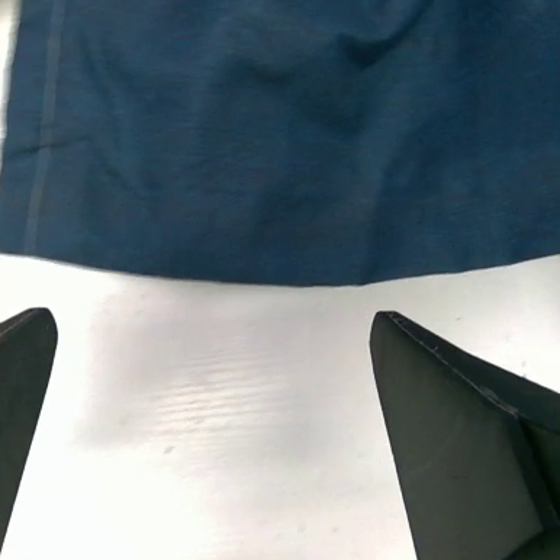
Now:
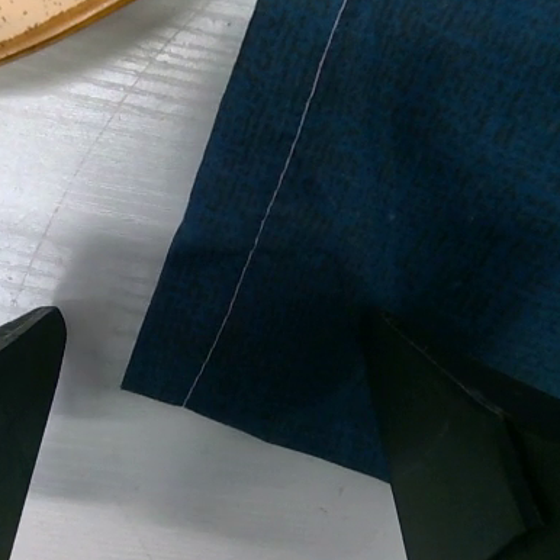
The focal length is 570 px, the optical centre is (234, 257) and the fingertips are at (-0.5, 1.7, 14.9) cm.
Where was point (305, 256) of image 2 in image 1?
[75, 143]
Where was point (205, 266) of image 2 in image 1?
[17, 161]
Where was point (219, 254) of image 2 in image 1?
[24, 152]
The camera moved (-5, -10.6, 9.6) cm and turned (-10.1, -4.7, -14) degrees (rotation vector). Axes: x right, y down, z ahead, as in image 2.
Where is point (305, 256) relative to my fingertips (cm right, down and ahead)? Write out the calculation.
Match in image 1: (75, 143)
Lens distortion: small
With the camera's turn undone = (75, 143) rotated by (10.1, 4.7, 14) degrees = (162, 6)
Parallax in y = 6 − 256 = -250 px
Pixels from centre = 6 − 257 = -251 px
Depth = (focal length × move down − pixels from centre × move ahead) ÷ parallax = (570 × (-10.6) − (-251) × 9.6) ÷ (-250) = (-6042 − (-2409.6)) ÷ (-250) = -3632.4 ÷ (-250) = 14.5 cm
Right of the camera = (x − centre x) × depth ÷ focal length = (305 − 234) × 14.5 ÷ 570 = 1.8 cm
Down from the camera = (y − centre y) × depth ÷ focal length = (256 − 257) × 14.5 ÷ 570 = 0.0 cm
From the fingertips = (right, down, depth) − fingertips = (1.8, 0.0, 14.5) − (-0.5, 1.7, 14.9) = (2.3, -1.7, -0.4) cm
Is that point where the fingertips would close? maybe
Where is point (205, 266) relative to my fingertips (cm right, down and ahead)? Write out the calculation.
Match in image 1: (17, 161)
Lens distortion: small
With the camera's turn undone = (17, 161) rotated by (10.1, 4.7, 14) degrees = (101, 12)
Parallax in y = 12 − 266 = -254 px
Pixels from centre = 12 − 257 = -245 px
Depth = (focal length × move down − pixels from centre × move ahead) ÷ parallax = (570 × (-10.6) − (-245) × 9.6) ÷ (-254) = (-6042 − (-2352)) ÷ (-254) = -3690 ÷ (-254) = 14.5 cm
Right of the camera = (x − centre x) × depth ÷ focal length = (205 − 234) × 14.5 ÷ 570 = -0.7 cm
Down from the camera = (y − centre y) × depth ÷ focal length = (266 − 257) × 14.5 ÷ 570 = 0.2 cm
From the fingertips = (right, down, depth) − fingertips = (-0.7, 0.2, 14.5) − (-0.5, 1.7, 14.9) = (-0.2, -1.5, -0.4) cm
Is that point where the fingertips would close? maybe
